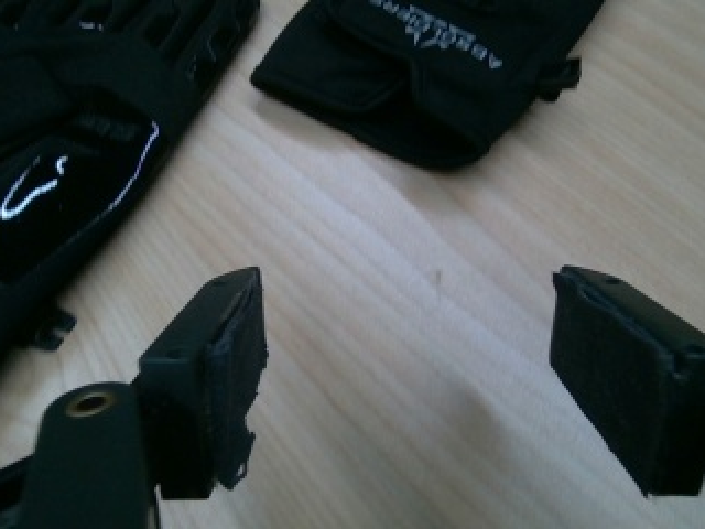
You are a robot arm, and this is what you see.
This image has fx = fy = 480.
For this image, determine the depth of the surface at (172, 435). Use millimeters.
Approx. 67 mm

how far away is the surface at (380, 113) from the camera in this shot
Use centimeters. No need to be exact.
Approx. 17 cm

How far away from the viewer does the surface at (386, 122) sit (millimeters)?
Approx. 165 mm

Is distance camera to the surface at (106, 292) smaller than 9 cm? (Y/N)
N

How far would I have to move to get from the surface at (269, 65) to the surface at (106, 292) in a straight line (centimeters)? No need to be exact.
Approx. 10 cm

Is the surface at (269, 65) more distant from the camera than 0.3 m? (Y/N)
N

